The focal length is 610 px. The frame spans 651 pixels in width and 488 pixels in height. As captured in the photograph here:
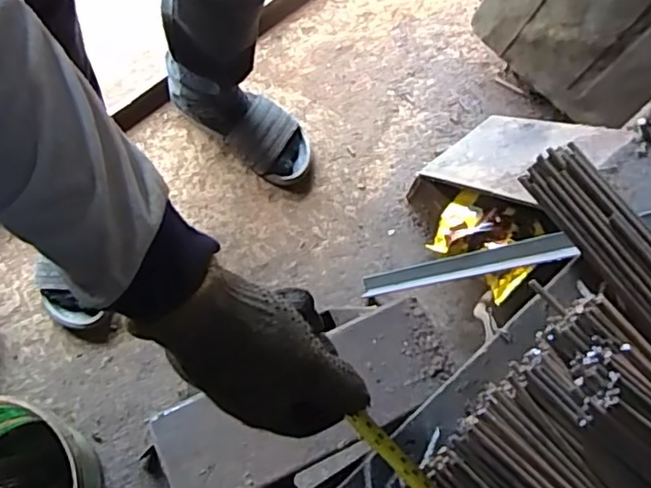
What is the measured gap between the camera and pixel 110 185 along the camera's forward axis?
28.4cm

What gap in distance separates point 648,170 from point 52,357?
0.774 m

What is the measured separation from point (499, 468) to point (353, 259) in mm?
517

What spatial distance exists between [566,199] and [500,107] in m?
0.581

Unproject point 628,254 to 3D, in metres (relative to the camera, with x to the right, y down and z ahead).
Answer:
(0.218, 0.007, 0.488)

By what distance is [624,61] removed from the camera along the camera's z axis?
2.853ft

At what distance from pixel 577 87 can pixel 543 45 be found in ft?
0.266

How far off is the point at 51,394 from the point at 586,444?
2.114ft

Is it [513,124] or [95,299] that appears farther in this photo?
[513,124]

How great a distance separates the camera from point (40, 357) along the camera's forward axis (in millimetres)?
797

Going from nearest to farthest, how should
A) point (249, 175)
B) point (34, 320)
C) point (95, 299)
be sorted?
point (95, 299)
point (34, 320)
point (249, 175)

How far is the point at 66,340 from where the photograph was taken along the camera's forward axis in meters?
0.808

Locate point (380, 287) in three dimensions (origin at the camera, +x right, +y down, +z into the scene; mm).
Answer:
(72, 61, 898)

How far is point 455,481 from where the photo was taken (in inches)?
16.23

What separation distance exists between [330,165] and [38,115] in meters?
0.713

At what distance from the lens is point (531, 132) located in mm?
850

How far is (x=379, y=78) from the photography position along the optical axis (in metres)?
1.032

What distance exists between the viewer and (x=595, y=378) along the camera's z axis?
43.5cm

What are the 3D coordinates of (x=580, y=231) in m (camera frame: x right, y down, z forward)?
(0.189, -0.011, 0.498)

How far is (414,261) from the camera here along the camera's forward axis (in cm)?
92.6

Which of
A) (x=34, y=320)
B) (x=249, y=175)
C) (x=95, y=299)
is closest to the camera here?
(x=95, y=299)
